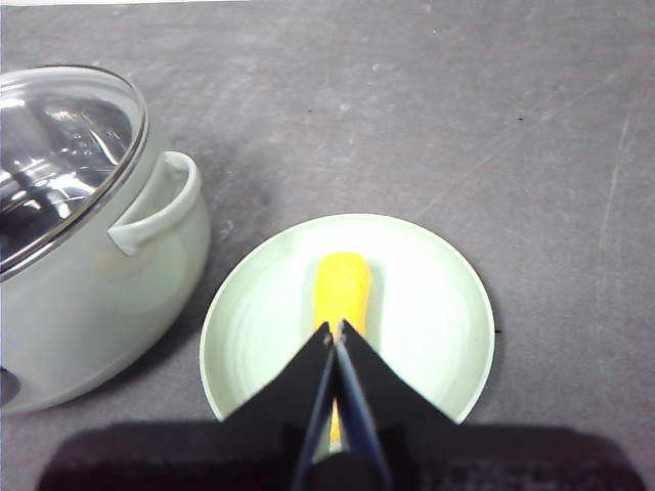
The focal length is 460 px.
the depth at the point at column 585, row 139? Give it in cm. 43.1 cm
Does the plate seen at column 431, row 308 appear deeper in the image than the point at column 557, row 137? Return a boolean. false
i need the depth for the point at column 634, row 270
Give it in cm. 33.8 cm
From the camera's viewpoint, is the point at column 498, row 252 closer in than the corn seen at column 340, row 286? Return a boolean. false
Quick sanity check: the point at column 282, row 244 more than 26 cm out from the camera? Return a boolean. true
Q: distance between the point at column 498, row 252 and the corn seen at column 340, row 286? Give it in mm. 137 mm
